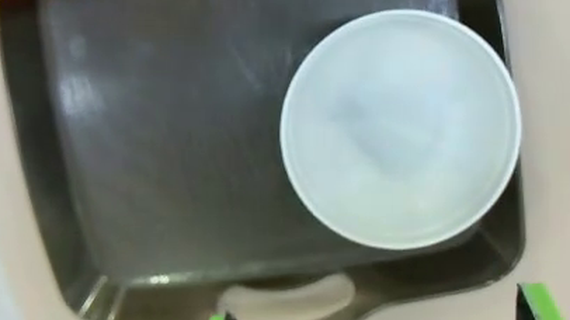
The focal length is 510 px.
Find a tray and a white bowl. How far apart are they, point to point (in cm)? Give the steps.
Tray: pixel (150, 72), depth ≈ 27.4 cm
White bowl: pixel (400, 121), depth ≈ 27.0 cm
Difference in the image plane ≈ 14.3 cm
Depth difference = 27.4 - 27.0 = 0.4 cm
Total distance = sqrt(difference in the image plane^2 + depth difference^2) = sqrt(14.3^2 + 0.4^2) = 14.3 cm
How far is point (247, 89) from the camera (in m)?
0.277
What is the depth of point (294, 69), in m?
0.277
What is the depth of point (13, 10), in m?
0.252
